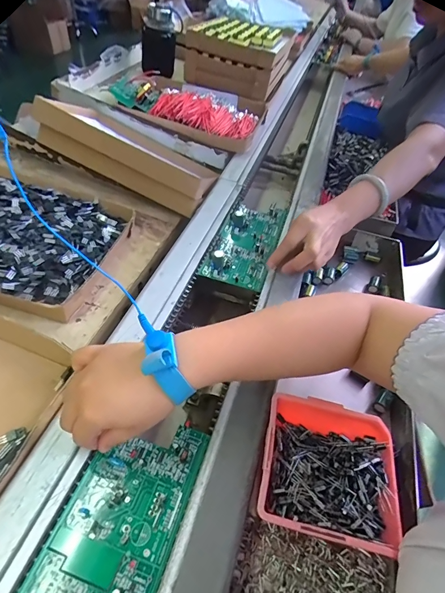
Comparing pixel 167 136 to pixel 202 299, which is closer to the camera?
pixel 202 299

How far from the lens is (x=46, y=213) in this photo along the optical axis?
1.650 feet

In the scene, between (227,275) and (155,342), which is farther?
(227,275)

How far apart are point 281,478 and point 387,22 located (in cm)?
224.2

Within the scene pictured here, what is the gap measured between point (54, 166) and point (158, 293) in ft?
1.267

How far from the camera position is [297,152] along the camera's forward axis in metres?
1.025

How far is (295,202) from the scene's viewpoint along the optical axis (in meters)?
0.650

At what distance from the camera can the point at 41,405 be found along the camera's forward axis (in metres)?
0.355

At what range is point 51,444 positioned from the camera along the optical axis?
1.020ft

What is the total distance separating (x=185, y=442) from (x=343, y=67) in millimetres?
1463

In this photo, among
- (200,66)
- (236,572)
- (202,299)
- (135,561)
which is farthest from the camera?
(200,66)

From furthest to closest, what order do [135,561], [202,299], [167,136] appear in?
[167,136] > [202,299] > [135,561]

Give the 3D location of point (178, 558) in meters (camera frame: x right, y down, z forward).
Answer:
(-0.035, 0.206, 0.268)

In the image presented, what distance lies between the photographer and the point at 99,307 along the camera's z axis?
45.5cm

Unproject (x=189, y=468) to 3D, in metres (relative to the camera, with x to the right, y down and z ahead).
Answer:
(-0.030, 0.161, 0.320)

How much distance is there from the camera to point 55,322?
42.3cm

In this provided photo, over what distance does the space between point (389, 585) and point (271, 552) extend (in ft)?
0.358

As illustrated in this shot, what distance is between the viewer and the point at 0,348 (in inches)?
15.24

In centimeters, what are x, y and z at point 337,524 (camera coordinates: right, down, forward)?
(10.4, 20.6, 30.8)

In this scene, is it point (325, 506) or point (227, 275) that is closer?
point (325, 506)

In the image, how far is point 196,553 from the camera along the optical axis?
269mm

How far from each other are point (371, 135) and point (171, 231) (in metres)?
0.735

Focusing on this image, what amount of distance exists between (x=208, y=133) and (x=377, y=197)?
392 mm
